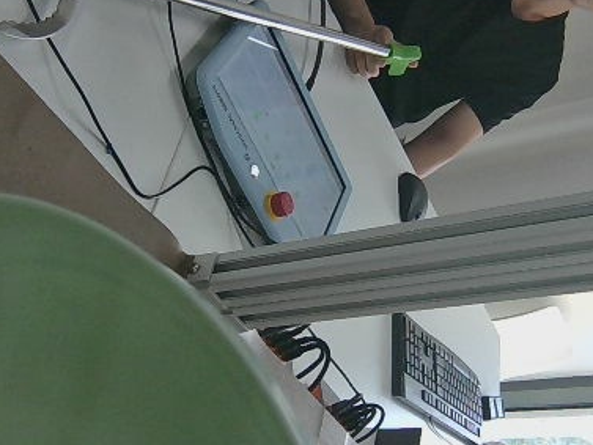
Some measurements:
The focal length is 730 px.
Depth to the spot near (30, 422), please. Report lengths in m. 0.20m
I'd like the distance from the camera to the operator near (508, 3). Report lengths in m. 1.45m
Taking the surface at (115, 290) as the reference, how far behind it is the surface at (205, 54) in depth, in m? 0.64m
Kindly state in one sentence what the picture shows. The picture shows a tilted view of a white workspace with a control panel, a keyboard, a metal beam and a person in dark clothing, partly blocked by a large green object.
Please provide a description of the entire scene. A person in dark clothing stands at a white work surface, with one hand near a metal rod that has a green end piece. A blue-grey control panel with a red button, several black cables, a computer mouse and a black keyboard are also visible. A metal profile crosses the view, and a large, blurred green object fills the lower left corner.
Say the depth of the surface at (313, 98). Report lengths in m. 1.06m
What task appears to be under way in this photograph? Handling a metal rod
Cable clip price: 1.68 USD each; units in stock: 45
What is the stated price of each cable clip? The stated price of each cable clip is 1.68 USD.
